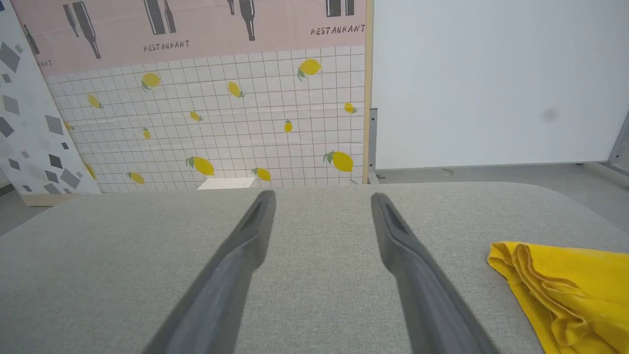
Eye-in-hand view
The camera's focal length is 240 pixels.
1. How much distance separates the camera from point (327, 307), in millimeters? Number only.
239
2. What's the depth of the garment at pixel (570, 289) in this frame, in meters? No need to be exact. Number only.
0.20
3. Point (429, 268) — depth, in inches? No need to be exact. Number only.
3
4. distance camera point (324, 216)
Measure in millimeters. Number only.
378
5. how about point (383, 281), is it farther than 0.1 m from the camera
Yes.
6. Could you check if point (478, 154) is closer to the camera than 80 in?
Yes.
